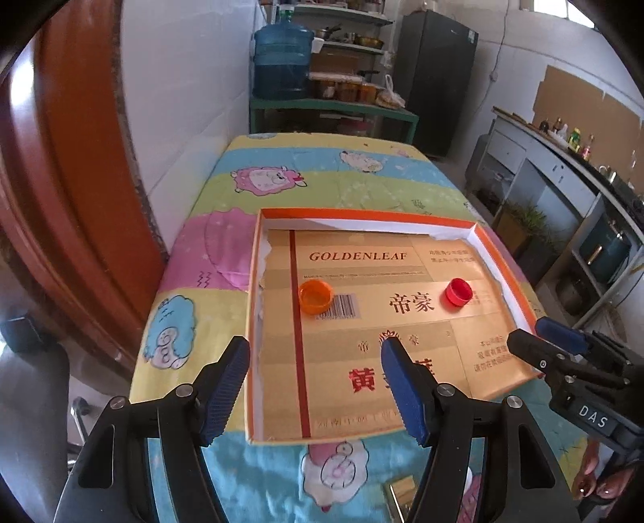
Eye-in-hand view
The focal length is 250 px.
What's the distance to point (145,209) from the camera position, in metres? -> 0.199
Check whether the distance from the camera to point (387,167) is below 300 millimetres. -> No.
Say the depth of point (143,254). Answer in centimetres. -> 20.2
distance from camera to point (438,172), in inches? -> 19.6
